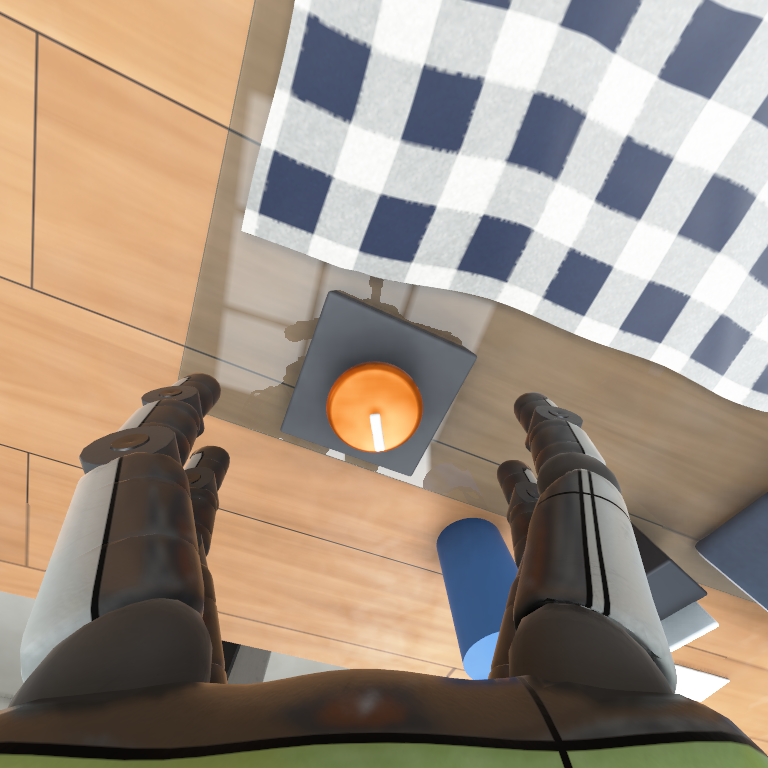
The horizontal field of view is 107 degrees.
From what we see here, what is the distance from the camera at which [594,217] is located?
0.168 metres

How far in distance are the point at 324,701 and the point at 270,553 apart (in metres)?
0.280

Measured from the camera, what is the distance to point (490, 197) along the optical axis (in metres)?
0.163

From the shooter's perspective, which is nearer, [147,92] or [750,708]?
[147,92]

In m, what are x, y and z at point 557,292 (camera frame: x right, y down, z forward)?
(0.113, -0.060, 0.182)

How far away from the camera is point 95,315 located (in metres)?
0.183

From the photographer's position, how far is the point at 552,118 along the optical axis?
0.493 ft

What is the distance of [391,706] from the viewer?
26 millimetres

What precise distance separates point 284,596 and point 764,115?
0.486 meters

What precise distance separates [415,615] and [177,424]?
1.060 ft

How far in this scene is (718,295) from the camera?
18.4cm

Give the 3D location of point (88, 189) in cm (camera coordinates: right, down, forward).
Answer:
(-16.8, -11.1, 16.0)

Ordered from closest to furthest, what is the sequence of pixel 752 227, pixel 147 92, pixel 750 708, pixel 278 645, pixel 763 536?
pixel 147 92 → pixel 752 227 → pixel 763 536 → pixel 278 645 → pixel 750 708

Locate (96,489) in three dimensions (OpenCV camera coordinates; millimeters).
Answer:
(-55, 20, 54)

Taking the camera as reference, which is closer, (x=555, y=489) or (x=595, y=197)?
(x=555, y=489)

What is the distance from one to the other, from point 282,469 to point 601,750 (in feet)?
0.752

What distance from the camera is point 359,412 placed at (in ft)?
0.519

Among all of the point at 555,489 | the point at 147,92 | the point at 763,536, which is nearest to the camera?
the point at 555,489

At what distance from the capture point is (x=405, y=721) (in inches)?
0.96

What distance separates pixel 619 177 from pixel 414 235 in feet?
0.398

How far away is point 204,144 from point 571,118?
0.200 meters

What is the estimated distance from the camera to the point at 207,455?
126mm

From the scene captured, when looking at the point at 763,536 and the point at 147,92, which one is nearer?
the point at 147,92
